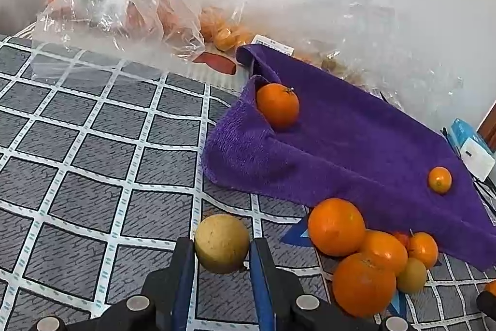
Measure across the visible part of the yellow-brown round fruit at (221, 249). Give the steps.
Physical size ≈ 2.4 cm
Edge pixels: (221, 213), (221, 274)
Apparent size = 274 − 213 = 61 px
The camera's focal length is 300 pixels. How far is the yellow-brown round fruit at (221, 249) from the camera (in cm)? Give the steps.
Distance = focal length × physical size / apparent size = 300 × 2.4 / 61 = 11.8 cm
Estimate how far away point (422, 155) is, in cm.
35.8
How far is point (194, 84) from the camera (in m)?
0.27
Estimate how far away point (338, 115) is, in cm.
33.9
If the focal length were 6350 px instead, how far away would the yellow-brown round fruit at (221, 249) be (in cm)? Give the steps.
Distance = focal length × physical size / apparent size = 6350 × 2.4 / 61 = 249.8 cm
